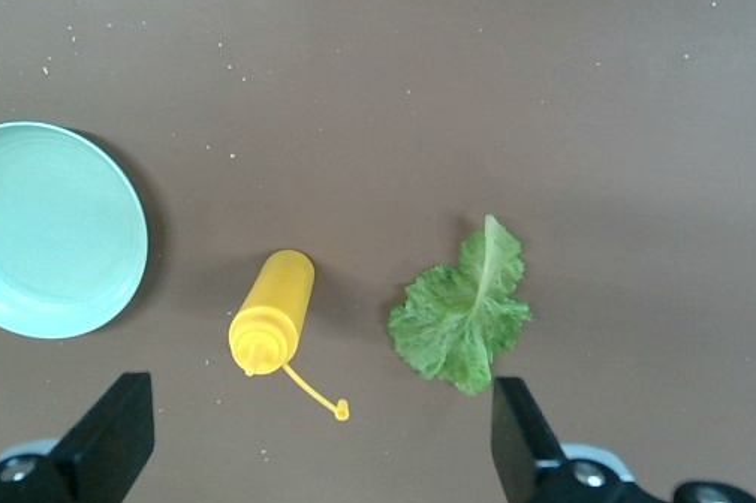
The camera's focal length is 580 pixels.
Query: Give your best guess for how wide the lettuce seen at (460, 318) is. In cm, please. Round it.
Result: 14 centimeters
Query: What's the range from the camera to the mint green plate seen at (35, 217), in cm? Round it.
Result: 52 centimeters
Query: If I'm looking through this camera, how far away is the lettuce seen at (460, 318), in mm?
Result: 508 millimeters
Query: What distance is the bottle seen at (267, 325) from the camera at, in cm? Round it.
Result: 38 centimeters
